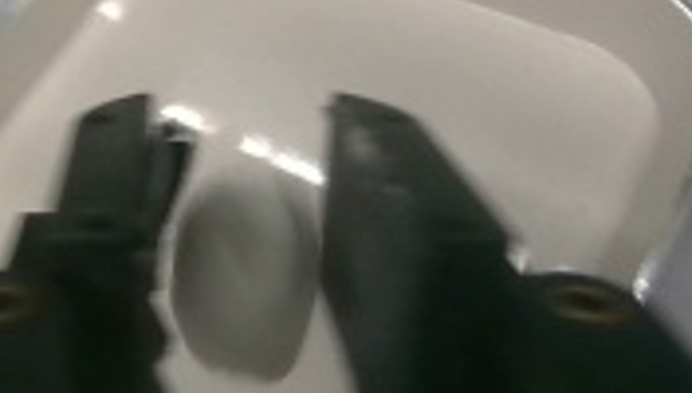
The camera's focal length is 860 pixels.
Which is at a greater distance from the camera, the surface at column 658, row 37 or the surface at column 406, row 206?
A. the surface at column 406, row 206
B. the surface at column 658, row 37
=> B
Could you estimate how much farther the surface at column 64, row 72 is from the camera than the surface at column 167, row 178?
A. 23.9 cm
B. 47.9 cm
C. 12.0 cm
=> C
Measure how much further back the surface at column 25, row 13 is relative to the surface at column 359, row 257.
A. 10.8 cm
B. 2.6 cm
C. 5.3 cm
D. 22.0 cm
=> A
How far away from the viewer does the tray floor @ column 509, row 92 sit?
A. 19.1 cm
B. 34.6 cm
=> A
